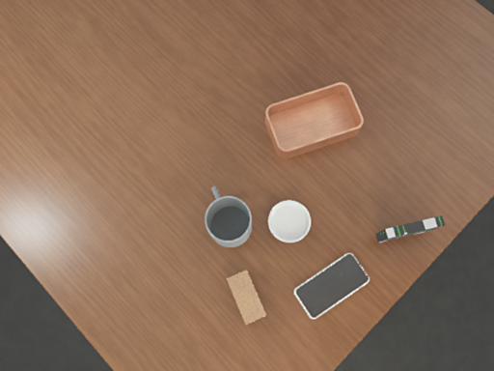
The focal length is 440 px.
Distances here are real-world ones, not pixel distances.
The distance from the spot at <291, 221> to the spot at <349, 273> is 16.1 cm.
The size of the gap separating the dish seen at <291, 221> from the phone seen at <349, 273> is 7.8 cm.
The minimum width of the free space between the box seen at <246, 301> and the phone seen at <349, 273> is 7.1 cm.
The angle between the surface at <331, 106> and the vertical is 90°.
